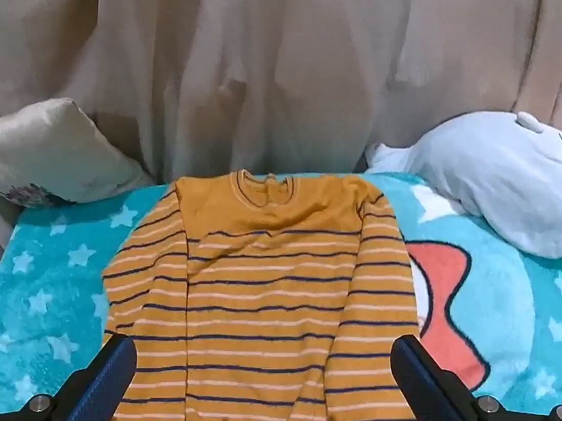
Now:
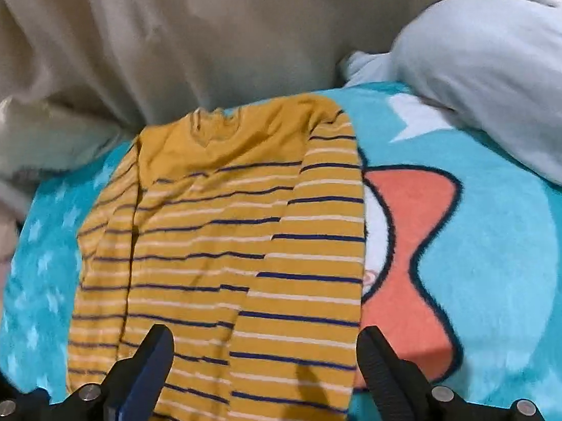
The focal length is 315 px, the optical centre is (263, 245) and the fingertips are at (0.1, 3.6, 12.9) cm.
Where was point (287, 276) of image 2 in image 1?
[368, 323]
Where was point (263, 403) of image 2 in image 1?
out of view
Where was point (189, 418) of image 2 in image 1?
out of view
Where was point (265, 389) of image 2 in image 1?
[364, 415]
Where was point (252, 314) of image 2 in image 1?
[344, 356]
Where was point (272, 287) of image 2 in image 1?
[358, 332]
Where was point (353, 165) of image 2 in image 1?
[399, 239]
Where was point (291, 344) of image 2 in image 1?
[380, 375]
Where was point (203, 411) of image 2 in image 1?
out of view
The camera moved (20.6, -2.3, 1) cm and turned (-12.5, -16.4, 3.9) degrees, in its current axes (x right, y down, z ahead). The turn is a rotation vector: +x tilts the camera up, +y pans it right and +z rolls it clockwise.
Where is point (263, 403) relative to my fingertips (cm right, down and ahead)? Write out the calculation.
Match in image 1: out of view, so can't triangulate
Depth ≈ 27.1 cm
Right of the camera ≈ 0.0 cm
Down from the camera ≈ 15.0 cm
From the fingertips = (right, down, depth) − fingertips = (0.0, 15.0, 27.1) − (0.1, 3.6, 12.9) = (-0.1, 11.4, 14.2) cm
Between the fingers? no
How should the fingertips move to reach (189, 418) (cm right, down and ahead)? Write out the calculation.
Match in image 1: out of view, so can't triangulate
Depth ≈ 29.8 cm
Right of the camera ≈ -8.0 cm
Down from the camera ≈ 18.8 cm
From the fingertips = (right, down, depth) − fingertips = (-8.0, 18.8, 29.8) − (0.1, 3.6, 12.9) = (-8.1, 15.2, 16.9) cm
Between the fingers? no
